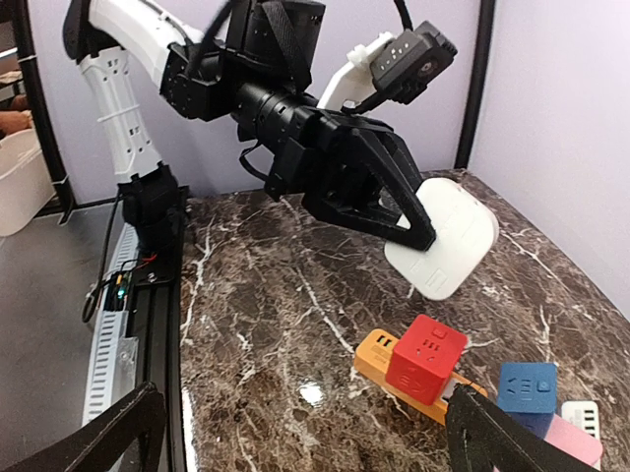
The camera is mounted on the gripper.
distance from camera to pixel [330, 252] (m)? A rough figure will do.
0.55 meters.
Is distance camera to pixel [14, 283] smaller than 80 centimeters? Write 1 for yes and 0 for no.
1
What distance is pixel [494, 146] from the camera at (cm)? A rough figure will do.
Around 74 centimeters.
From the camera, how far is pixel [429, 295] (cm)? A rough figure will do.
Maybe 20 centimeters.
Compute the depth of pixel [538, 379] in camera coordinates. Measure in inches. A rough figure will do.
Maybe 10 inches.
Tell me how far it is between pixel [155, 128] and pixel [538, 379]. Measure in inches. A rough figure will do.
Roughly 29 inches in a straight line.
